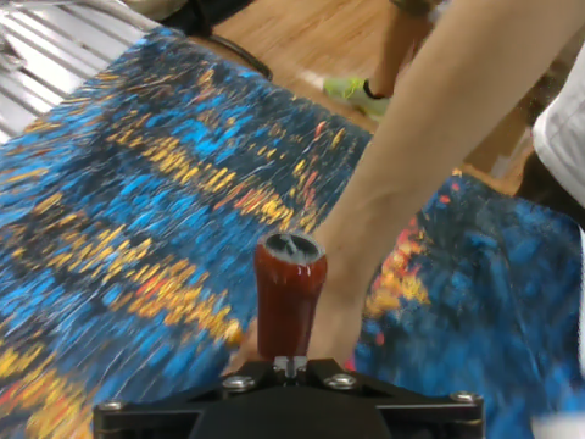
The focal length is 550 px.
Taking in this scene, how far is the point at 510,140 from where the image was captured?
149.8cm

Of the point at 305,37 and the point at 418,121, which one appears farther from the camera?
the point at 305,37

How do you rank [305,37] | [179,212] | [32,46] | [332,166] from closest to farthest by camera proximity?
1. [179,212]
2. [332,166]
3. [32,46]
4. [305,37]

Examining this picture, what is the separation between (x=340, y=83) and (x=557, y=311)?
4.629 feet

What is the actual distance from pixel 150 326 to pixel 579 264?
42.8 cm

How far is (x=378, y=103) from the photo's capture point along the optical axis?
1.78 m

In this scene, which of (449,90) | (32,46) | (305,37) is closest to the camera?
(449,90)

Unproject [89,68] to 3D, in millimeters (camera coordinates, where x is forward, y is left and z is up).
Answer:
(695, 254, 189)

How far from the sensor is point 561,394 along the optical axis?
0.48 metres

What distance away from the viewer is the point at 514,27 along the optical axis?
0.30 metres

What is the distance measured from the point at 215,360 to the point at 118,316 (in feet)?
0.33

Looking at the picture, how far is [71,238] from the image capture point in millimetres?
552

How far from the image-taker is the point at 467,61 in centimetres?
30.9

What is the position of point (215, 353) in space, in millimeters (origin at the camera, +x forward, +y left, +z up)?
(491, 69, -118)

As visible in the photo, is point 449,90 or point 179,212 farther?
point 179,212

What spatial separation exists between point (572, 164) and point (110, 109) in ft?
1.76

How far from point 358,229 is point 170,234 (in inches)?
10.25

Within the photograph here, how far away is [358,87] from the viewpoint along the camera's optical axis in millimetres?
1798

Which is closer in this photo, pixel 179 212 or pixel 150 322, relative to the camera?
pixel 150 322

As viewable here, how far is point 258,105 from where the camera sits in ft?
2.21

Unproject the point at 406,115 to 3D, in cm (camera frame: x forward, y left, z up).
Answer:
(33.1, -6.9, 6.3)

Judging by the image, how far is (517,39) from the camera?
30.2 centimetres

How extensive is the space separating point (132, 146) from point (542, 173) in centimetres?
48.8
